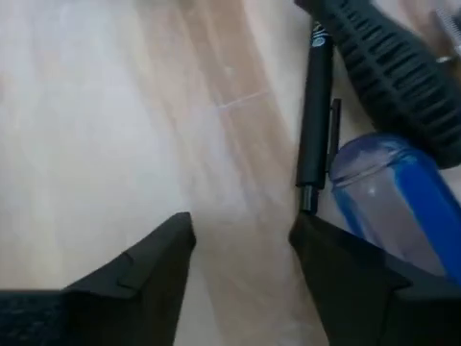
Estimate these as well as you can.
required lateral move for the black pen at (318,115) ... Right.
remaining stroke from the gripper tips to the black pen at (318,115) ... 12 mm.
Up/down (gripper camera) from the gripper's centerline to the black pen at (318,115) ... Up.
